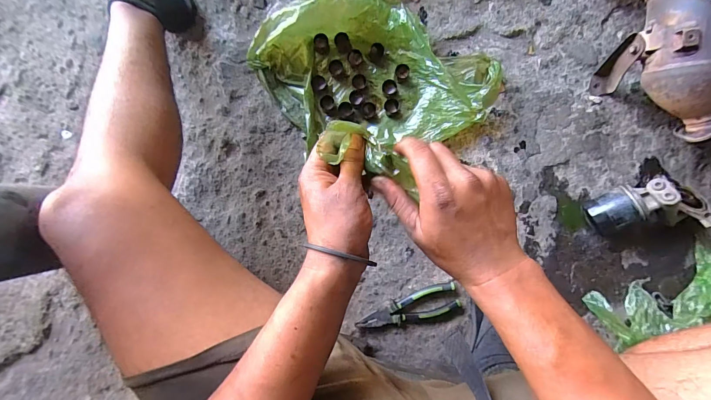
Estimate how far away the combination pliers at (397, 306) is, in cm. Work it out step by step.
Edges: (355, 323), (456, 290)
True size parallel to the image plane ≈ 19.3 cm
Apparent size = sqrt((456 - 355)^2 + (323 - 290)^2) = 106 px
Focal length ≈ 350 px
Depth = focal length * true size / apparent size = 350 * 19.3 / 106 = 63.7 cm
